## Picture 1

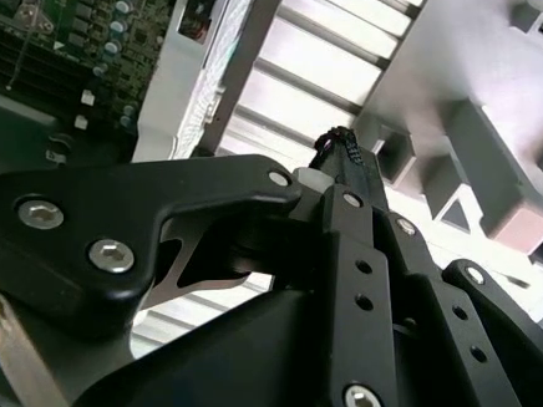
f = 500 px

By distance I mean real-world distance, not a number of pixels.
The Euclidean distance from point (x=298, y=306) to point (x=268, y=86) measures 29.4cm.
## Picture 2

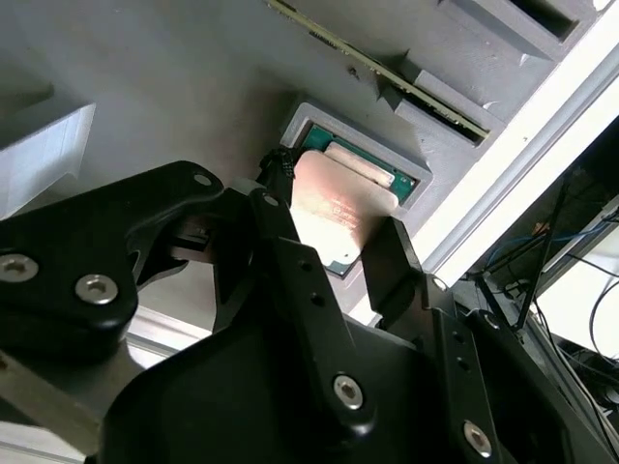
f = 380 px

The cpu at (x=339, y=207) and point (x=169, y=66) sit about 8.1cm from each other.
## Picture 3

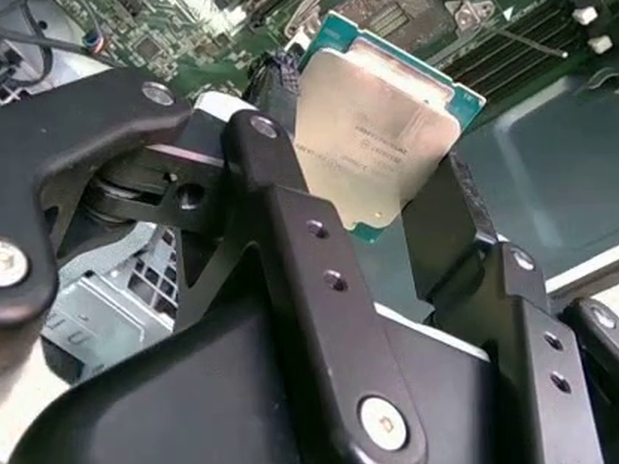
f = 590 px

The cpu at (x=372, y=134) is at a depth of 14.8cm.
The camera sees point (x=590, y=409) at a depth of 8.8cm.
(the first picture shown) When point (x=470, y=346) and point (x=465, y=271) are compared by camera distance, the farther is point (x=465, y=271).
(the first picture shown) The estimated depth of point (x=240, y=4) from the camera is 22.7cm.
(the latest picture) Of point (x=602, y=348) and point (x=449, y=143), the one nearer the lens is point (x=602, y=348).
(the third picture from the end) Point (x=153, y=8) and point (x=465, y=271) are 27.8cm apart.
